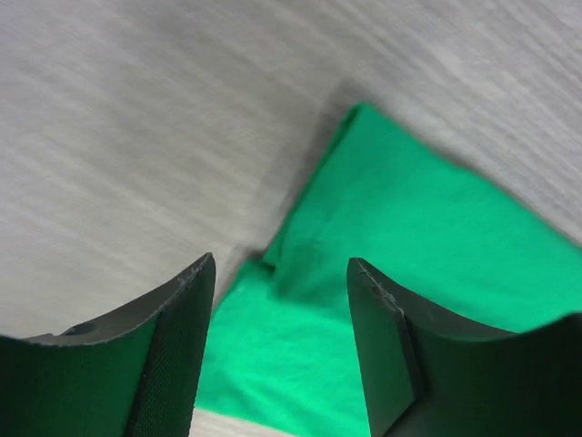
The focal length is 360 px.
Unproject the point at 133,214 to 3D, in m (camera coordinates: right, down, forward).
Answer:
(-0.080, -0.003, 0.180)

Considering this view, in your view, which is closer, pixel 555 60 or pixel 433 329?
pixel 433 329

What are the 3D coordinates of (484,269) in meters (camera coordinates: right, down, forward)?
(0.109, 0.027, 0.200)

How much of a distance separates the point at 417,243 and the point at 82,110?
175 mm

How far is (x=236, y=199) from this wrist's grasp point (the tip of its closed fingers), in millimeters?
47

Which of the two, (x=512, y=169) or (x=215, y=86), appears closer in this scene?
(x=215, y=86)

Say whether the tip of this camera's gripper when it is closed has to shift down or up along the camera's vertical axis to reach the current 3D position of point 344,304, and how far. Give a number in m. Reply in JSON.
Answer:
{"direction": "down", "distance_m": 0.031}

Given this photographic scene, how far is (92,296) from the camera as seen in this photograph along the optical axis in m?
0.202

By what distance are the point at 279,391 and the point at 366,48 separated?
0.214 meters

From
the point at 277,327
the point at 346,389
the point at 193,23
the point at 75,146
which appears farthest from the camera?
the point at 346,389

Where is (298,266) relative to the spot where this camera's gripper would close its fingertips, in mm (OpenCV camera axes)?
(7, 7, 45)

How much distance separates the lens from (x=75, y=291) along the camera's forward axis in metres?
0.200

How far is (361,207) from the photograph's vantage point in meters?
0.180

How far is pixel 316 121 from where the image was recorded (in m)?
0.162

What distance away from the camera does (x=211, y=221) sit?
18.3 cm

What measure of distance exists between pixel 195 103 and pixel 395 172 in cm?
9.7

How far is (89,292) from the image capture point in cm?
20.1

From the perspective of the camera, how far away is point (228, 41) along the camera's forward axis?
0.478 feet

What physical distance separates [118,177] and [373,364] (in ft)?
0.460

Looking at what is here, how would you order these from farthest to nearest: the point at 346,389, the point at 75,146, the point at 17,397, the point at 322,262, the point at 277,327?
the point at 346,389
the point at 277,327
the point at 322,262
the point at 75,146
the point at 17,397

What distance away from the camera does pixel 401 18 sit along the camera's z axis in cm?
14.4

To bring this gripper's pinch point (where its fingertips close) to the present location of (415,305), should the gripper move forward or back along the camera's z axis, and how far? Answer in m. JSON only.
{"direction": "back", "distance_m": 0.056}

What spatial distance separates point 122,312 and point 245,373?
0.540 ft

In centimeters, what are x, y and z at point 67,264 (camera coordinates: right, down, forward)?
(-12.2, 2.4, 19.2)

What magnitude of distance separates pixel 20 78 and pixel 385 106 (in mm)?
157

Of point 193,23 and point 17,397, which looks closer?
point 17,397

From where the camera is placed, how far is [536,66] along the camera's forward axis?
0.503 ft
